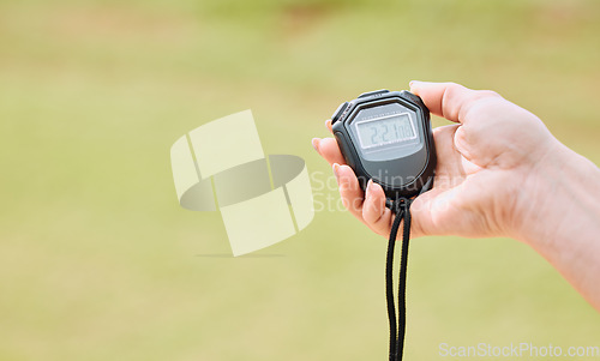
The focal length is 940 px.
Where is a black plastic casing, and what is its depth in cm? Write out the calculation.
Pixel: (388, 158)
Edge pixels: (353, 100), (424, 190)
Size in pixels = sqrt((424 - 353)^2 + (190 - 100)^2) = 115 px
Actual size: about 7.5 cm
Depth = focal length * actual size / size in pixels = 940 * 7.5 / 115 = 61.3 cm
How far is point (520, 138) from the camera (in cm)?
58.1
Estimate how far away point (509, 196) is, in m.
0.58
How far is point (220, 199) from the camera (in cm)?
87.3
